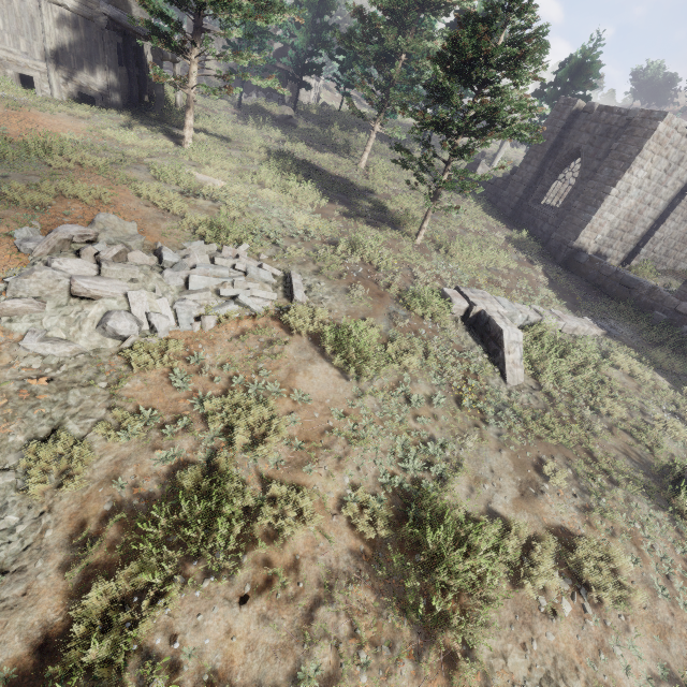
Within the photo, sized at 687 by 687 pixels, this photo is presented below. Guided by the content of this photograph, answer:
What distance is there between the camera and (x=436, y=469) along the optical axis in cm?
634

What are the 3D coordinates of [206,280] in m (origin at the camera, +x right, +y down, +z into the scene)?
(-3.14, -1.44, 7.88)

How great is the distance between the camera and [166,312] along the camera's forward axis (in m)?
7.07

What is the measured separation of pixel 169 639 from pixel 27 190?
9.82 m

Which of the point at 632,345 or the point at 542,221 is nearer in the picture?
the point at 632,345

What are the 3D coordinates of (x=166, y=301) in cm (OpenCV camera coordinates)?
(-366, -88, 713)

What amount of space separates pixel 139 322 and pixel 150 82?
2419 centimetres

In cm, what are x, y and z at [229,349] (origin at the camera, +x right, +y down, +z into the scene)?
(-234, 12, 704)

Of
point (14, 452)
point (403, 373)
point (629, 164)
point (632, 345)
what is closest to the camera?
point (14, 452)

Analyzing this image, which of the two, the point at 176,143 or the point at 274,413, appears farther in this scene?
the point at 176,143

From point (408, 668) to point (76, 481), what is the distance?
4.87 metres

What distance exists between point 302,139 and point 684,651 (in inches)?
1072

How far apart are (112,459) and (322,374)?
3.78m

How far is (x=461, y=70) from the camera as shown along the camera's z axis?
10.6m

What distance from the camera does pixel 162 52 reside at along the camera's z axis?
16406 mm

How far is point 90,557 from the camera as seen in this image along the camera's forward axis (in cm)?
407

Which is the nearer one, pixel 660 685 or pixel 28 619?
pixel 28 619

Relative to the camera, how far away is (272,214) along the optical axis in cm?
1200

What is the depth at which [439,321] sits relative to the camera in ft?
31.9

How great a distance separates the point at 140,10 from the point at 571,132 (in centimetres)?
2462

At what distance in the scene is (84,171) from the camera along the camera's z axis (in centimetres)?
1017

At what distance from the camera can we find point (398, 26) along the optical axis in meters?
17.4

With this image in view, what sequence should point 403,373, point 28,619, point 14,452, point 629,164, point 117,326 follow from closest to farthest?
1. point 28,619
2. point 14,452
3. point 117,326
4. point 403,373
5. point 629,164
